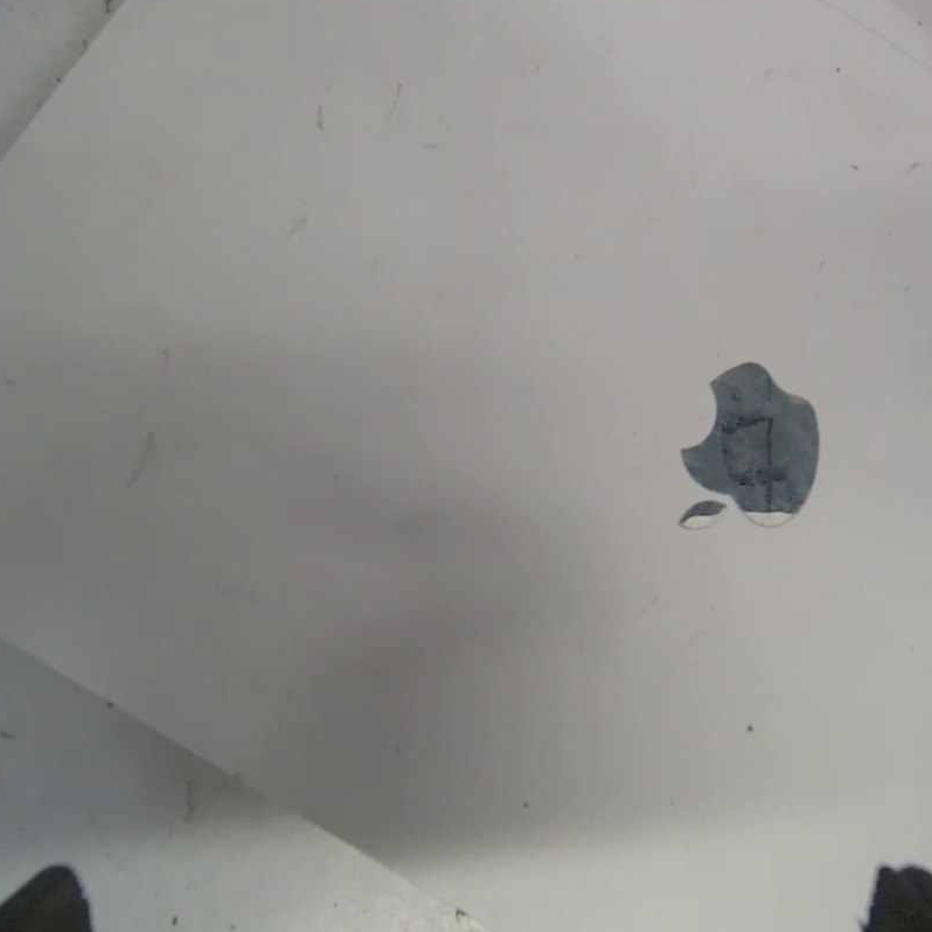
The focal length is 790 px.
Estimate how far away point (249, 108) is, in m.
0.152
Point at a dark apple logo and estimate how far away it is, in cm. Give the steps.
Pixel: (756, 446)
Opposite edges: (723, 493), (791, 395)
Size in the image = √((791 − 723)² + (493 − 395)²) = 119 px
Real size ≈ 2.6 cm
Distance = focal length × real size / size in the image = 790 × 2.6 / 119 = 17.3 cm
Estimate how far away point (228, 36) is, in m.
0.153
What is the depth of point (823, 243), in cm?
17.7
